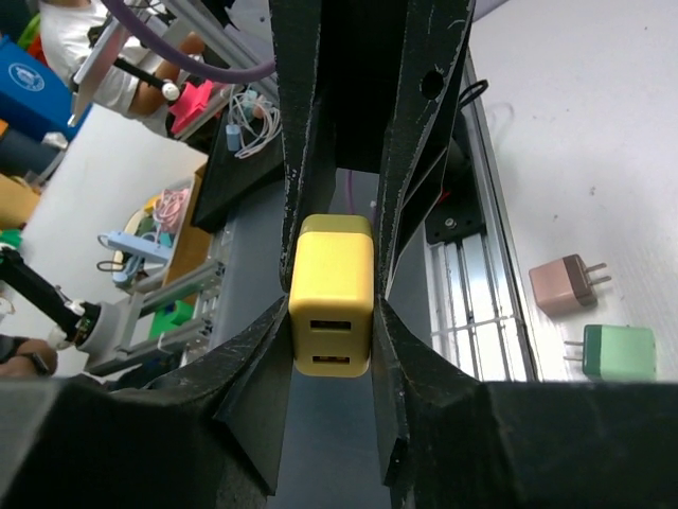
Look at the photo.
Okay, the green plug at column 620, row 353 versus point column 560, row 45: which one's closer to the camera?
green plug at column 620, row 353
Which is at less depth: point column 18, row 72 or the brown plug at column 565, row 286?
brown plug at column 565, row 286
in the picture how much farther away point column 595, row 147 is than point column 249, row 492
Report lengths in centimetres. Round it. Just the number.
34
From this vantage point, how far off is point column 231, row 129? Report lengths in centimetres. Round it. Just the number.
87
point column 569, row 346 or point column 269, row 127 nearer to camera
point column 569, row 346
